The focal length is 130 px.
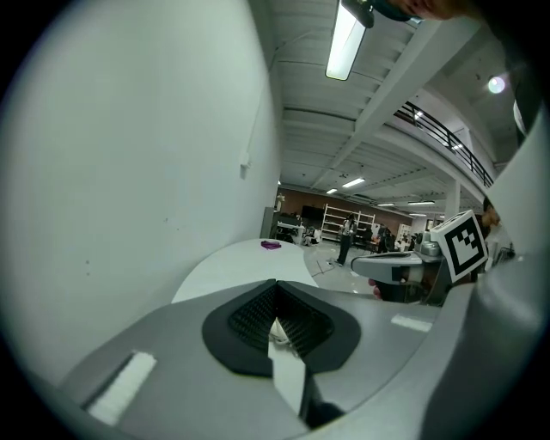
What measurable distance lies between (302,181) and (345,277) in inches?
141.29

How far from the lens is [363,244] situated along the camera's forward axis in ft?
15.585

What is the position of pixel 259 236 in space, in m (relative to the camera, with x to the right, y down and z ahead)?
(-0.205, 0.281, 1.838)

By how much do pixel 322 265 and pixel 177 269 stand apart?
369.7cm

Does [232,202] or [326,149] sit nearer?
[232,202]

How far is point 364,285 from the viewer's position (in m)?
2.413

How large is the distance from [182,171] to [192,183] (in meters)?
0.070

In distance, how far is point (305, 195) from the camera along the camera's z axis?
16.954 ft

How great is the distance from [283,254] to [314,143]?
2.738 metres

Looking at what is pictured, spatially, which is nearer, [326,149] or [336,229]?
[326,149]

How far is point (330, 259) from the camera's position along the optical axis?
393.2 cm

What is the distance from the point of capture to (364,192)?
4531mm

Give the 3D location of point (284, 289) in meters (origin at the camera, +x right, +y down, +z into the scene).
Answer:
(0.008, 0.055, 0.091)

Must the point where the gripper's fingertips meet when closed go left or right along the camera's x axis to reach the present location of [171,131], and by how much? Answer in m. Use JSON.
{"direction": "left", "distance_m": 0.306}

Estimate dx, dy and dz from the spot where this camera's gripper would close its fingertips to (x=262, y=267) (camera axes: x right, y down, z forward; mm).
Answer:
(-64, 208, 531)

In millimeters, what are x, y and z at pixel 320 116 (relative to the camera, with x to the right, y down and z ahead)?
(726, -1568, 1647)

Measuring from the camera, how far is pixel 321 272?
2.948 metres

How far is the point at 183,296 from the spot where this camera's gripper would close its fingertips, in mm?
400

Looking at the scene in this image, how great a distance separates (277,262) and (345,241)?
3.573 metres

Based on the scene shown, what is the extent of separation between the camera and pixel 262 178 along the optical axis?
4.602 ft

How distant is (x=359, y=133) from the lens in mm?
1534

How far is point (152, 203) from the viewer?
0.285 meters

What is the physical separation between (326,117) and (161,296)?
8.403 feet

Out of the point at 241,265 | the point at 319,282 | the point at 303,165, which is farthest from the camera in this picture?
the point at 303,165

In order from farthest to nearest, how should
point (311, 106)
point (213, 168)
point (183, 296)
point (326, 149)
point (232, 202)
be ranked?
point (326, 149) → point (311, 106) → point (232, 202) → point (213, 168) → point (183, 296)

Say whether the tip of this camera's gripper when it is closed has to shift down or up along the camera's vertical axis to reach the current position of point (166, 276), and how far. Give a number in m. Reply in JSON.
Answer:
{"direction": "down", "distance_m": 0.154}

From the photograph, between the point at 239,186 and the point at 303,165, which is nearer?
the point at 239,186
